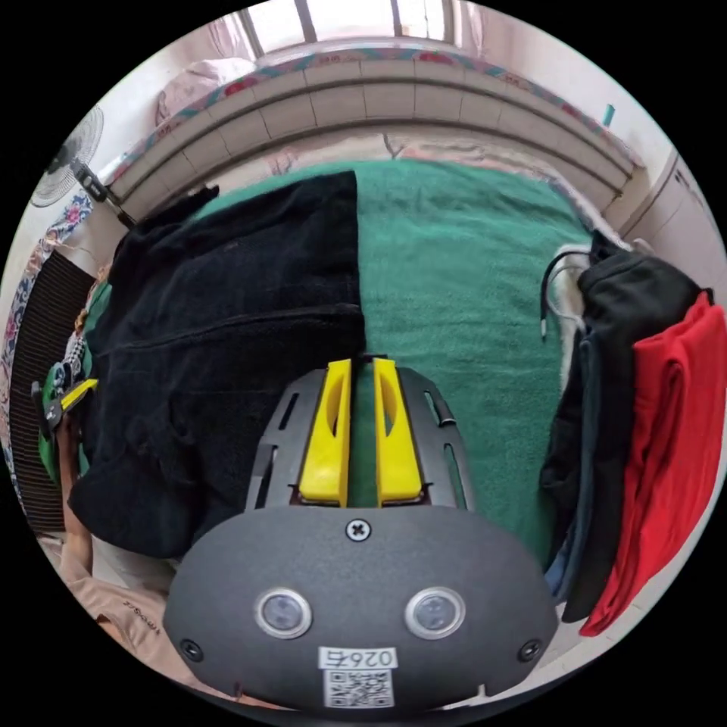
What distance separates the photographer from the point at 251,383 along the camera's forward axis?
220 millimetres

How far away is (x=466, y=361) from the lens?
0.21m

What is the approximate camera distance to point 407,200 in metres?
0.27

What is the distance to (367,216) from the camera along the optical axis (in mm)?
273

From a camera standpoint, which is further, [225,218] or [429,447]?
[225,218]

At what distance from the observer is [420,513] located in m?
0.05

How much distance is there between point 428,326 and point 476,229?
19.0cm

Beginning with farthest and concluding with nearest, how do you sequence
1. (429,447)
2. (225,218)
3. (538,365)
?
(225,218) > (538,365) > (429,447)

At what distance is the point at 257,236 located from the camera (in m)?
0.28

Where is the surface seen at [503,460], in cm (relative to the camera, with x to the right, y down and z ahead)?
(15.2, 9.7, 18.8)

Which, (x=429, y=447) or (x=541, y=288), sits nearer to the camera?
(x=429, y=447)

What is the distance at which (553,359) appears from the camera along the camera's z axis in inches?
7.98

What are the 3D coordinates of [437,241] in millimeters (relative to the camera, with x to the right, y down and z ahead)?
(103, -176, 251)

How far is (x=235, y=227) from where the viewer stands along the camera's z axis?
0.28m

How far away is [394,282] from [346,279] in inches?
2.29

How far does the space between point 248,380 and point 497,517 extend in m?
0.32

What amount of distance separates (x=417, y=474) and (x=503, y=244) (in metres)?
0.34

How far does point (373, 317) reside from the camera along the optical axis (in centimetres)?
23.3

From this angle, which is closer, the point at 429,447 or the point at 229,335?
the point at 429,447

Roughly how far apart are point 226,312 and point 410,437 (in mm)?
278

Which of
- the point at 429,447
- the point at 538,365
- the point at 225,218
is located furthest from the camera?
the point at 225,218

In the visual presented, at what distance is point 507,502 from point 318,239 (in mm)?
383

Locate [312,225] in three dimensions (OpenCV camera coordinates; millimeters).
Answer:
(-67, -195, 244)
